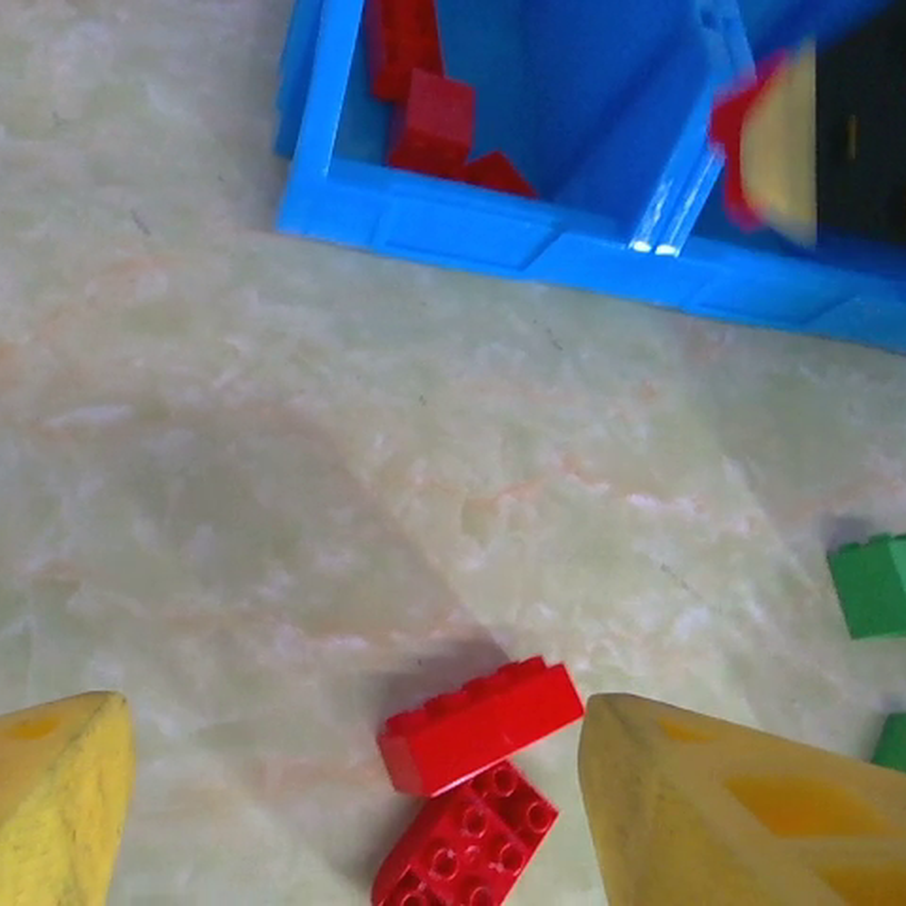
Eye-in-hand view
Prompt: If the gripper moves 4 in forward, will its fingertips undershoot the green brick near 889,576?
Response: yes

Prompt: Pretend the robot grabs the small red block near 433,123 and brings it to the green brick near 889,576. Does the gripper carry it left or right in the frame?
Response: right

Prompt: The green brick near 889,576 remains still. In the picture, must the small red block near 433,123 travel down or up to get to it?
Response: down

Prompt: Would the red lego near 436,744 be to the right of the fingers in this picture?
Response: yes

